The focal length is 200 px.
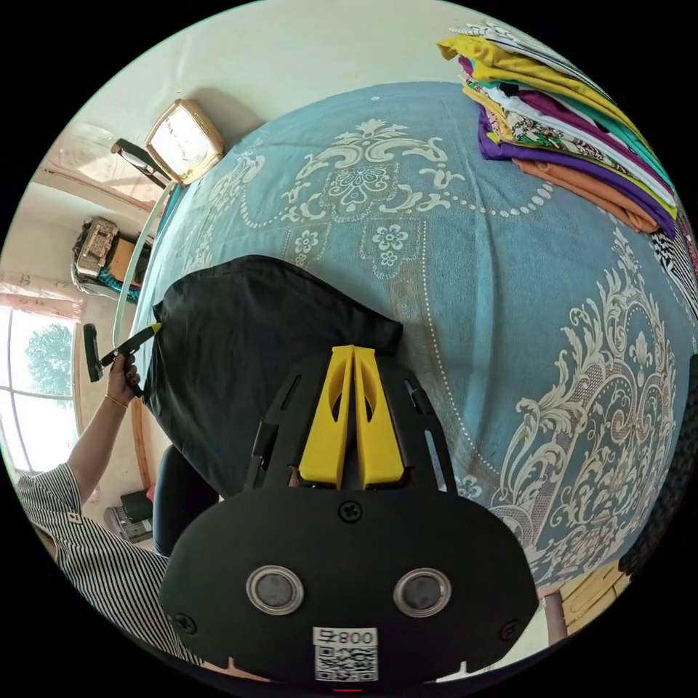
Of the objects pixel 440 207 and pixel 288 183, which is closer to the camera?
pixel 440 207

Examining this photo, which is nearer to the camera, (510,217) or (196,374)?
(510,217)

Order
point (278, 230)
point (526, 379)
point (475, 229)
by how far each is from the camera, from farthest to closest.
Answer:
point (278, 230) → point (475, 229) → point (526, 379)

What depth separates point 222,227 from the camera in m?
0.425

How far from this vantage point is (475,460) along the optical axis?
0.180m

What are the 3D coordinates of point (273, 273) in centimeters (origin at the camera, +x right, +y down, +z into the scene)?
(-12.3, -12.6, 29.4)

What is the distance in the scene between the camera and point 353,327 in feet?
0.772

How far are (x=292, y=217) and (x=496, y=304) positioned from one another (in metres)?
0.365

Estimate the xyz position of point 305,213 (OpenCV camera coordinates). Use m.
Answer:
(-0.085, -0.254, 0.313)

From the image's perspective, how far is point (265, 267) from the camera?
0.303 m

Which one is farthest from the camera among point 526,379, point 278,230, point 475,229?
point 278,230

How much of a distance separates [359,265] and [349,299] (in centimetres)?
5.7

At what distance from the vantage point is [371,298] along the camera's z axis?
0.247 metres

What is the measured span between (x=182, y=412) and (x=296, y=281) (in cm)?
41.7

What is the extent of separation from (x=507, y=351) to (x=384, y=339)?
0.453 feet

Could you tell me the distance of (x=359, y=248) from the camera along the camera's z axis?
0.862ft

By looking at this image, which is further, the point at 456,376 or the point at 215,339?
the point at 215,339

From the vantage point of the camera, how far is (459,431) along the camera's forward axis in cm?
19.1

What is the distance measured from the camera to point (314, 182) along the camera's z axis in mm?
315

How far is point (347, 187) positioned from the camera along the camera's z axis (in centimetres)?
28.6

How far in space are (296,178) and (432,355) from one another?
1.500 feet

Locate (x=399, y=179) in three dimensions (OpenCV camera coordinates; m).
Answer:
(0.077, -0.279, 0.251)

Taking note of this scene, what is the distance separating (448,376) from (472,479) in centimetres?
12.4
